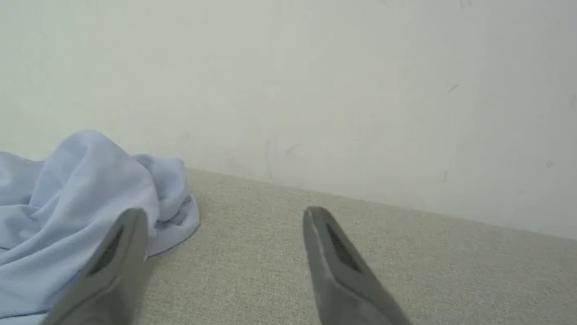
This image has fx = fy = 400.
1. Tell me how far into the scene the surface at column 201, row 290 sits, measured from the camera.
30.4 cm.
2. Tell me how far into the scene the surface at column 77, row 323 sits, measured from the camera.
6.4 cm.
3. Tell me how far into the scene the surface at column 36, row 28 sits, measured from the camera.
61.4 cm.
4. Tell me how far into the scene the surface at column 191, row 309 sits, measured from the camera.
28.6 cm.
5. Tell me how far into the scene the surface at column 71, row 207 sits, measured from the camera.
27.4 cm.
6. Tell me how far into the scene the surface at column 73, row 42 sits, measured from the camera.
61.5 cm.
